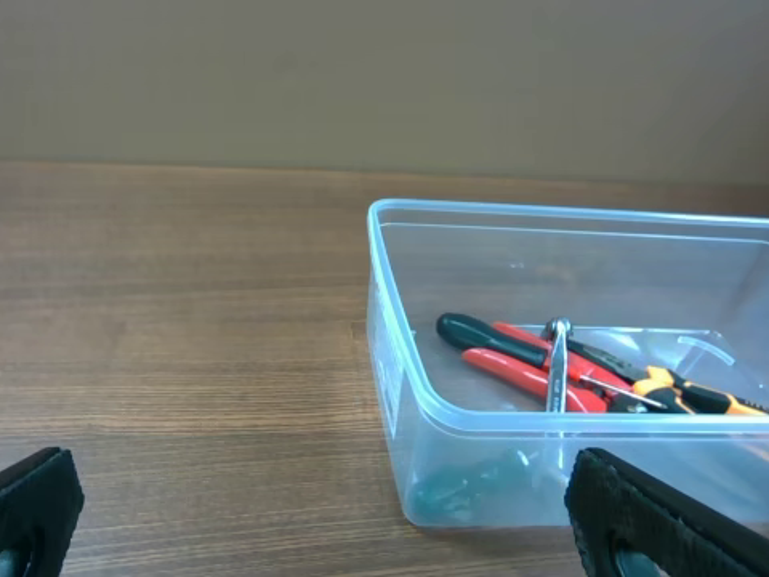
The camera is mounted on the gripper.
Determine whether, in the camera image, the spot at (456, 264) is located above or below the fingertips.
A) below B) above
B
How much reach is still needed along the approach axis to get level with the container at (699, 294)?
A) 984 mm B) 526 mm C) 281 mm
C
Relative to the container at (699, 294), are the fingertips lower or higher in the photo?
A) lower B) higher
A
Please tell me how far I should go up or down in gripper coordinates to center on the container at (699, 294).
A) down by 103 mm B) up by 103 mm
A
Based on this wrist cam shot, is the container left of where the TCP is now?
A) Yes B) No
B
